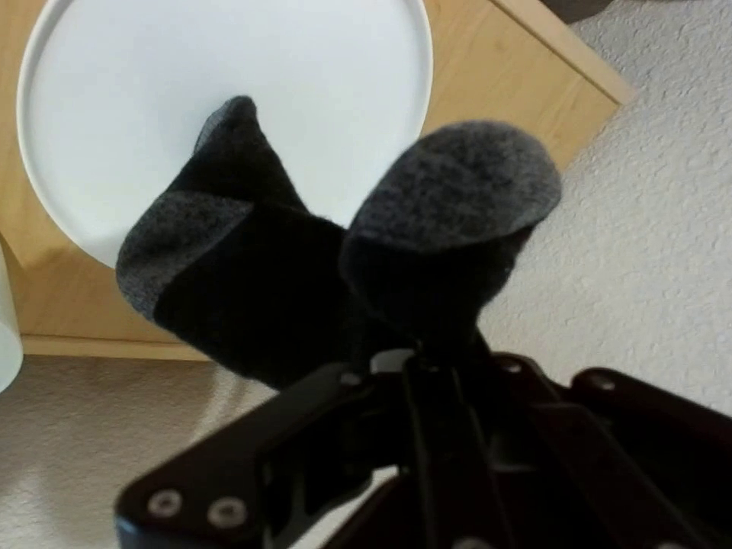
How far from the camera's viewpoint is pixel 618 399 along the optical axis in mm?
117

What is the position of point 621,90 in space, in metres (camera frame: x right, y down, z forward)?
(0.229, -0.166, 0.517)

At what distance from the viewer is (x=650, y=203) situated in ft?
1.747

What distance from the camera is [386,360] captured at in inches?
5.53

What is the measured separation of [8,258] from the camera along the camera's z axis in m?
0.355

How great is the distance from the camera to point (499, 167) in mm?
120

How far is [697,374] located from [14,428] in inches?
23.39

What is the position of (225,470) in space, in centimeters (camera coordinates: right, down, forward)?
(-2.3, 3.2, 9.0)

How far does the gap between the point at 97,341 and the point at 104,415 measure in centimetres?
13.0

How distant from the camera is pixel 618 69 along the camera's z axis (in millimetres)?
570

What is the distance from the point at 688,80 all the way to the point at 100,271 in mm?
529

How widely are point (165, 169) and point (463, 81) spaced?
22.7 centimetres

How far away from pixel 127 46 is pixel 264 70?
0.080m

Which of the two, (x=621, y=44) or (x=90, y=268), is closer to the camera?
(x=90, y=268)

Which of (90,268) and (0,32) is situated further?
(90,268)

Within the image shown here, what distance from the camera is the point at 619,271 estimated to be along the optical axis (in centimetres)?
54.7

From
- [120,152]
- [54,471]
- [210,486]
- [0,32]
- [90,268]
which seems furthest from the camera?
[54,471]

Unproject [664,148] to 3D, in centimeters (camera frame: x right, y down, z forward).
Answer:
(27.4, -11.6, 52.9)

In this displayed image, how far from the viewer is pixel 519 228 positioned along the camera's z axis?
0.122 m

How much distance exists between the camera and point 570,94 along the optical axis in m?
0.490

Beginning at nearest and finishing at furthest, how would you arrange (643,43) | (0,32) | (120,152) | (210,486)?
(210,486)
(0,32)
(120,152)
(643,43)

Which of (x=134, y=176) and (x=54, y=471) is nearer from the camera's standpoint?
(x=134, y=176)

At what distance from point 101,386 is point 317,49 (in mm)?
399
